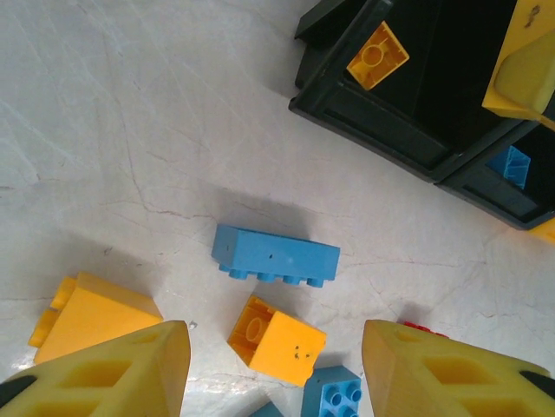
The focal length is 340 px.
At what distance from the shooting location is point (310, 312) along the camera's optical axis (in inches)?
8.77

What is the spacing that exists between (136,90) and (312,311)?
0.167 metres

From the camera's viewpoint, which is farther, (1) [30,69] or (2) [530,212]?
(2) [530,212]

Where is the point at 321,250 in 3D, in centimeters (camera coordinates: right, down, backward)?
(2.7, 2.2, -18.6)

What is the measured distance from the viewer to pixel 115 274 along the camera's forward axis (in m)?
0.168

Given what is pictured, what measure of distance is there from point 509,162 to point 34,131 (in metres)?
0.337

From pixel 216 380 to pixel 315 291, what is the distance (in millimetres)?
80

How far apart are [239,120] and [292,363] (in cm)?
13.6

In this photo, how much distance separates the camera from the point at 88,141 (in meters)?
0.159

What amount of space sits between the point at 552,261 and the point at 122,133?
1.444 feet

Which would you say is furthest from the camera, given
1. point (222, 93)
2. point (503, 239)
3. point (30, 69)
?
point (503, 239)

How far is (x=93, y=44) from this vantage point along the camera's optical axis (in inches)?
6.22

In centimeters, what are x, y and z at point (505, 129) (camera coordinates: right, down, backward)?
(13.4, -4.7, -19.5)

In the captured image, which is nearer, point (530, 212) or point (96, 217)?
point (96, 217)

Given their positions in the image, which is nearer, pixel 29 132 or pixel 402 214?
pixel 29 132

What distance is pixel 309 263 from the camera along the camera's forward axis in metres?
0.183

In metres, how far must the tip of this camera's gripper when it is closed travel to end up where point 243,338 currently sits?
0.109

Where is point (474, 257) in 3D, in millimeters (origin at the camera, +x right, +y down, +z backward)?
(181, 43, -303)

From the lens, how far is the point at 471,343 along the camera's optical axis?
0.307m

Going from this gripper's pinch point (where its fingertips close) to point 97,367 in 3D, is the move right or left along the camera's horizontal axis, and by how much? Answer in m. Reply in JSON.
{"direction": "left", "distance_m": 0.037}

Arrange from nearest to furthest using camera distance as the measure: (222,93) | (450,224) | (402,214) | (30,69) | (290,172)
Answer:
1. (30,69)
2. (222,93)
3. (290,172)
4. (402,214)
5. (450,224)

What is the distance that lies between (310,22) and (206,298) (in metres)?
0.165

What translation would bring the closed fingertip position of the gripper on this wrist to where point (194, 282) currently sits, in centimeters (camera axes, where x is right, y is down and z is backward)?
(-4.3, 0.5, -9.4)

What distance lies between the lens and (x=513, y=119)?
190mm

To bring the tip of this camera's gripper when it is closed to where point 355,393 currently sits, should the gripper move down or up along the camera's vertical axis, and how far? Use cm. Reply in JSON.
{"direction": "down", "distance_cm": 8.4}

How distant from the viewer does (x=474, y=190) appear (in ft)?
0.789

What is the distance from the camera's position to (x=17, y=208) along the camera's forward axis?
0.486 ft
